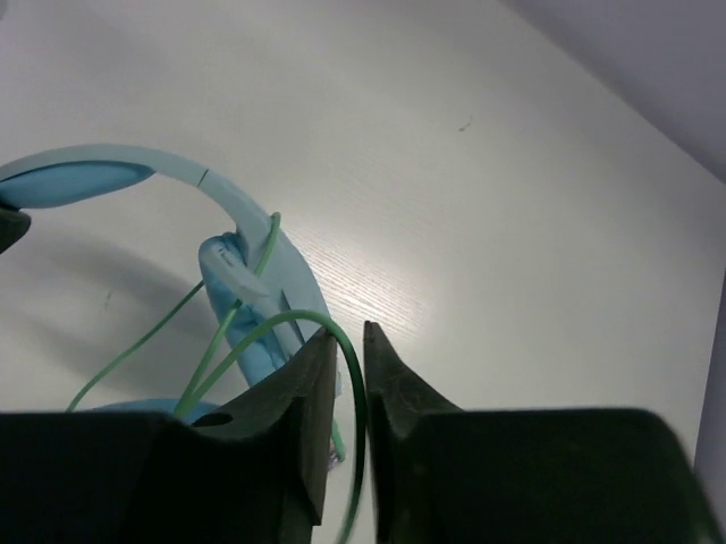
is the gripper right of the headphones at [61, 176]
yes
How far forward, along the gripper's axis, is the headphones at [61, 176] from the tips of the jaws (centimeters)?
7.7 centimetres
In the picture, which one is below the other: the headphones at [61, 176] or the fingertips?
the fingertips
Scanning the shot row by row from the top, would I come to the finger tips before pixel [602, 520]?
yes
